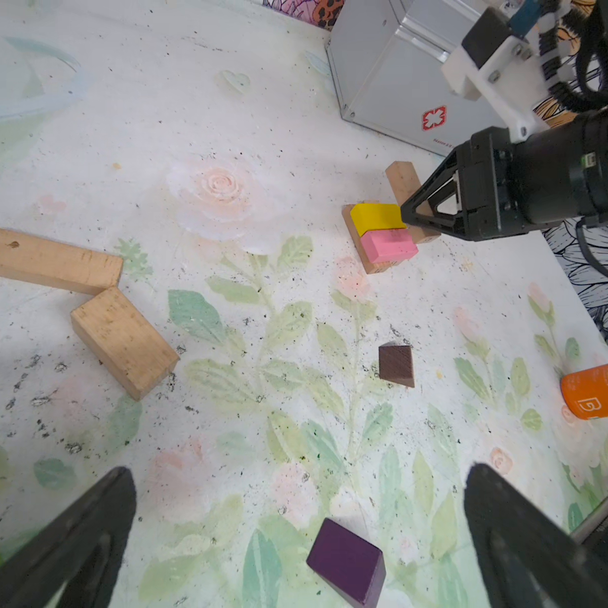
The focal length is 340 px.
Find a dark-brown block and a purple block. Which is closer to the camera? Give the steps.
Dark-brown block: pixel (396, 364), depth ≈ 31.3 cm
Purple block: pixel (346, 560), depth ≈ 21.8 cm
Compare the depths: 21.8 < 31.3
Closer: purple block
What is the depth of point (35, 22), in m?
0.310
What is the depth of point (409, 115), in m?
0.473
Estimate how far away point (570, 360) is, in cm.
46.8
